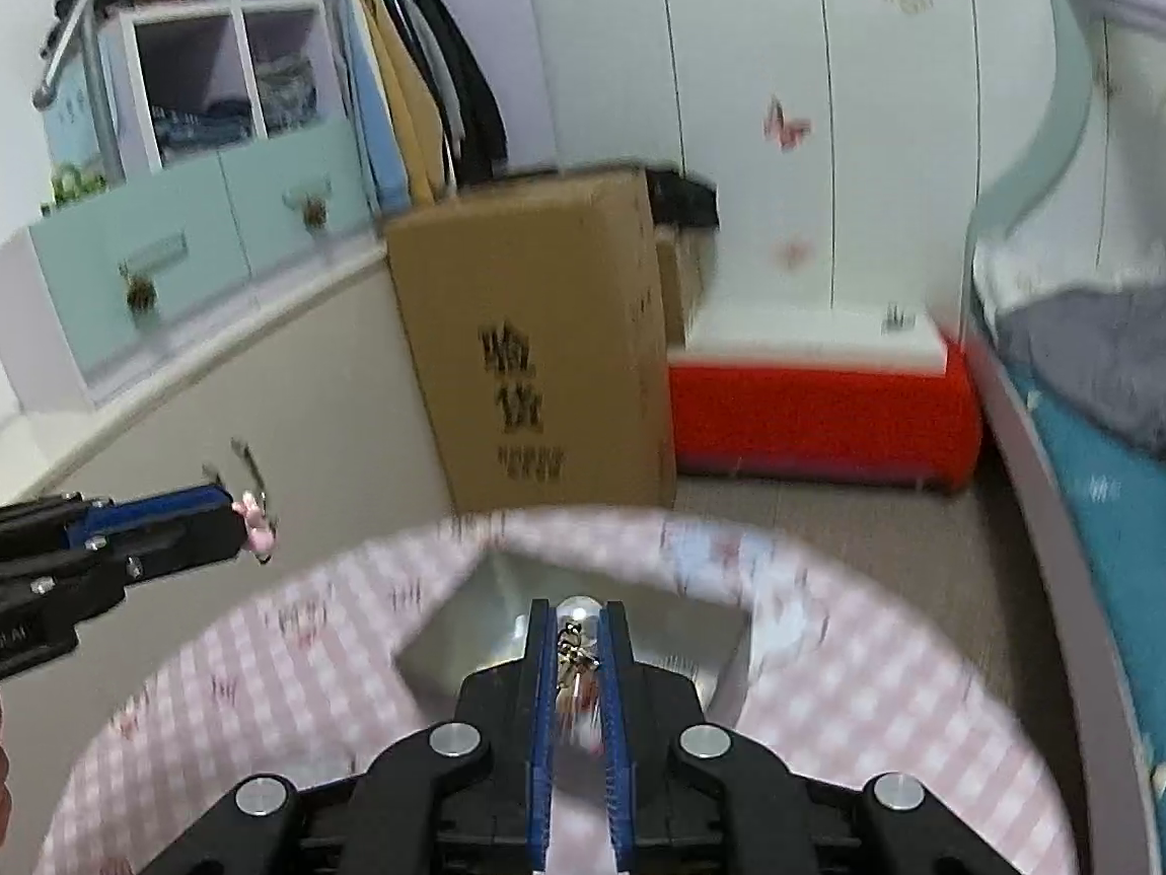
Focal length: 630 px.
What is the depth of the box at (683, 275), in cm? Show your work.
Physical size: about 27.2 cm
Edges: (683, 230), (683, 344)
Apparent size = 344 - 230 = 114 px
Depth = focal length * physical size / apparent size = 630 * 27.2 / 114 = 150.3 cm
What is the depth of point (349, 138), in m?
1.102
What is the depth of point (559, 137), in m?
1.544
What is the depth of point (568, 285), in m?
1.030
